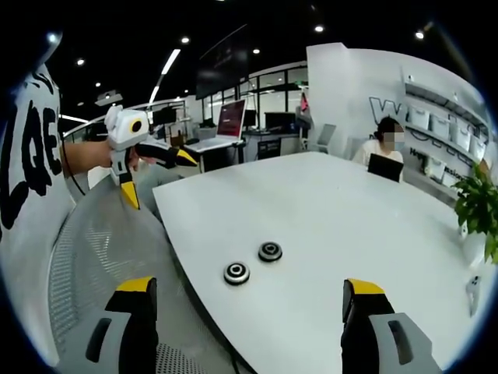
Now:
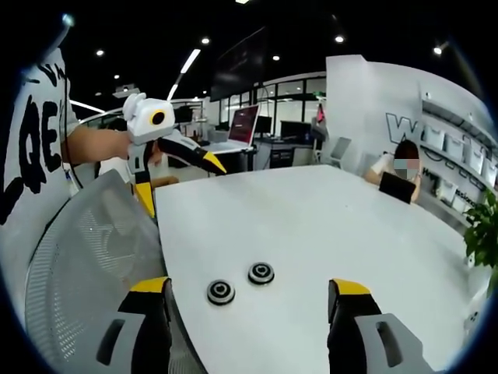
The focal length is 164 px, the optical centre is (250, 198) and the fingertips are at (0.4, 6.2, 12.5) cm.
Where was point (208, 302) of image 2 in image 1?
[225, 284]
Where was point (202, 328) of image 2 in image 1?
[224, 309]
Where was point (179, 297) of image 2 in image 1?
[196, 283]
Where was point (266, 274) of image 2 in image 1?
[275, 252]
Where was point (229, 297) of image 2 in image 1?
[245, 276]
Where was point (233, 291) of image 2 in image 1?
[248, 270]
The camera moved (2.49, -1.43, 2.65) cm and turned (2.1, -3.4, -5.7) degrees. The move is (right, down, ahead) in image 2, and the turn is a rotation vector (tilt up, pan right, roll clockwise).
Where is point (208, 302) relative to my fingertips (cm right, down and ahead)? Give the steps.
In image 1: (225, 284)
Lens distortion: too large to triangulate
Depth ≈ 21.3 cm
Right of the camera ≈ -6.6 cm
Down from the camera ≈ 16.2 cm
Offset = (right, down, depth) − fingertips = (-6.6, 16.2, 21.3) − (0.4, 6.2, 12.5) = (-7.0, 10.0, 8.8) cm
Between the fingers? no
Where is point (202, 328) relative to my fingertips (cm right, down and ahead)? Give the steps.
In image 1: (224, 309)
Lens distortion: too large to triangulate
Depth ≈ 17.1 cm
Right of the camera ≈ -6.7 cm
Down from the camera ≈ 18.3 cm
Offset = (right, down, depth) − fingertips = (-6.7, 18.3, 17.1) − (0.4, 6.2, 12.5) = (-7.1, 12.1, 4.6) cm
Between the fingers? no
